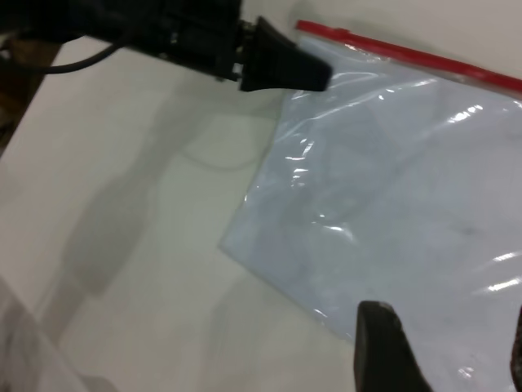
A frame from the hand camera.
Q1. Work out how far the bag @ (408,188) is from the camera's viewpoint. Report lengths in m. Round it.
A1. That's 0.37 meters.

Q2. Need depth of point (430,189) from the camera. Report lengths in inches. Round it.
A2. Around 14 inches.

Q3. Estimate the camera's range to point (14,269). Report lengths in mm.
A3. Around 650 millimeters.

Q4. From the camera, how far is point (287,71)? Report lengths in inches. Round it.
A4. It's 14 inches away.

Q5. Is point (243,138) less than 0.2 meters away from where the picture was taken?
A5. No.

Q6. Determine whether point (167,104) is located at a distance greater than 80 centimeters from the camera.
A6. No.

